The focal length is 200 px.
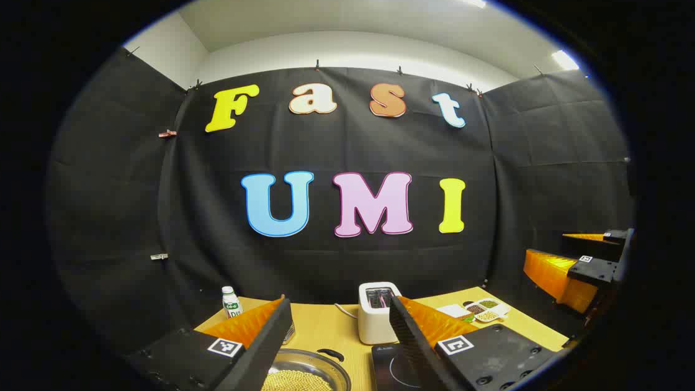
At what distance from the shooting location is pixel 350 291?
0.810 metres

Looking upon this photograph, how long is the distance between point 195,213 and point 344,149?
816 millimetres

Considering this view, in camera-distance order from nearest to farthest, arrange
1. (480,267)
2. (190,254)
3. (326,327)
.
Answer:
(326,327) < (190,254) < (480,267)

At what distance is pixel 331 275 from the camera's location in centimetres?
81.3

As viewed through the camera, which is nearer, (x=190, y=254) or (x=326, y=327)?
(x=326, y=327)

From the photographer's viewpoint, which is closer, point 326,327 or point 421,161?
point 326,327

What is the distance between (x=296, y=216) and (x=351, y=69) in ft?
3.240

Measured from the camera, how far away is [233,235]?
2.584ft

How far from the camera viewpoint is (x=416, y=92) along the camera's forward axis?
3.151ft

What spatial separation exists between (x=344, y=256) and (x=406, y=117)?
32.79 inches

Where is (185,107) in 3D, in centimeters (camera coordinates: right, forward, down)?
(-103.2, 84.7, -68.9)

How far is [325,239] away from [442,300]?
1.932ft

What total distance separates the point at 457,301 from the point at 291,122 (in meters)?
1.162

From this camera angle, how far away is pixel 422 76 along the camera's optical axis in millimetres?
993

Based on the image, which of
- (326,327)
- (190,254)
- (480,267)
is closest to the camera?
(326,327)

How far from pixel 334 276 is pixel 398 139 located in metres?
0.781

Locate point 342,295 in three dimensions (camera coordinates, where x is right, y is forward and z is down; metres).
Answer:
(-0.016, 0.805, 0.517)

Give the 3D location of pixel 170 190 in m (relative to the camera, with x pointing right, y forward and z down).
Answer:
(-0.956, 0.759, -0.054)

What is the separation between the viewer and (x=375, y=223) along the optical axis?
0.851 m

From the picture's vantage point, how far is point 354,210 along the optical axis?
85.4cm

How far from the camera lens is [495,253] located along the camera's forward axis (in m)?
0.846

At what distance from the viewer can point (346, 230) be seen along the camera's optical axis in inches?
33.19

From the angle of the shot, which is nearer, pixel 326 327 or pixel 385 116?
pixel 326 327
